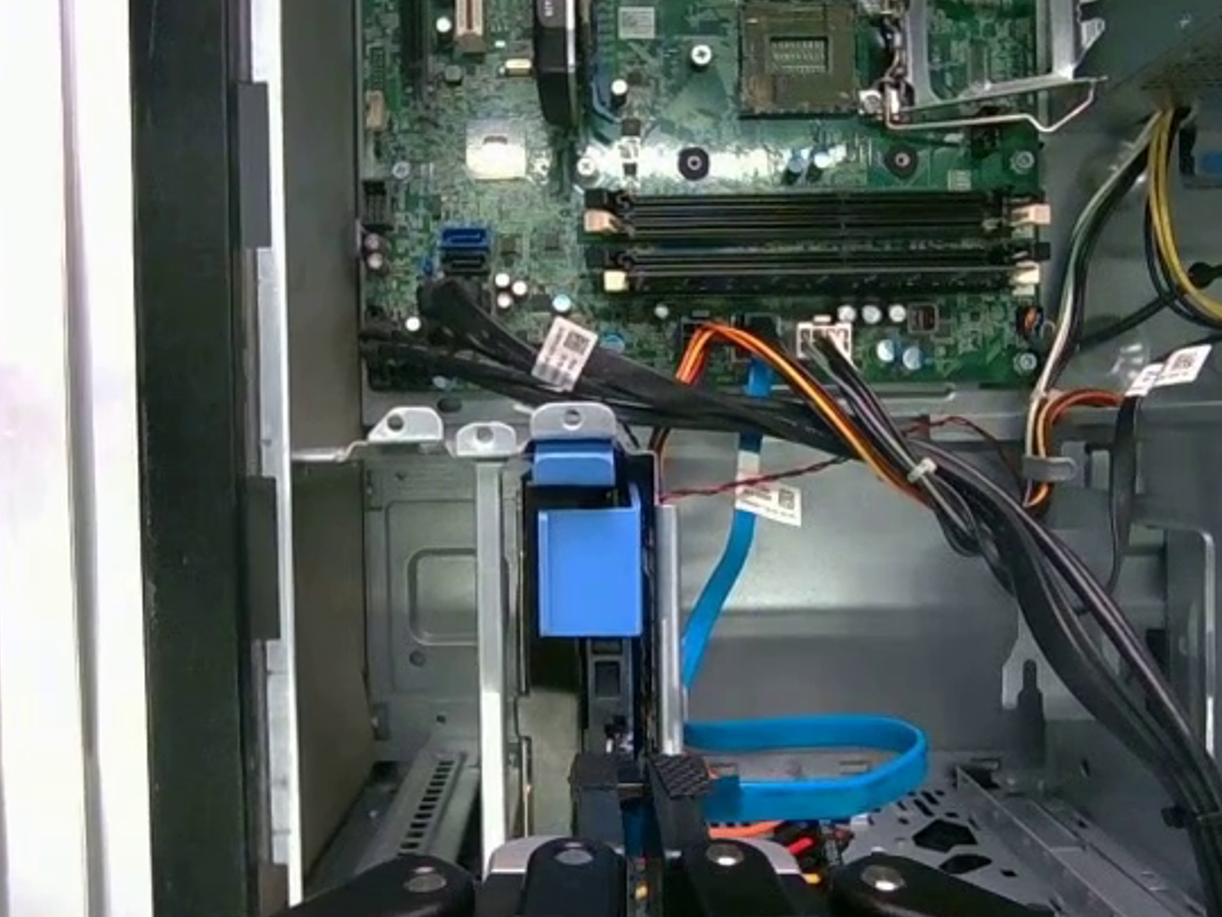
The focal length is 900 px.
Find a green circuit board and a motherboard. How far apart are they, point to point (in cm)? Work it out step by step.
Green circuit board: at (462, 150), depth ≈ 32.5 cm
Motherboard: at (623, 134), depth ≈ 32.4 cm
Gap across the image ≈ 5.9 cm
Depth gap = 32.5 - 32.4 = 0.1 cm
Distance = sqrt(gap across the image^2 + depth gap^2) = sqrt(5.9^2 + 0.1^2) = 5.9 cm
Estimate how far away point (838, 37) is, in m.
0.322
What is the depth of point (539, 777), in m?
0.191
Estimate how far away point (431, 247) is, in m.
0.325
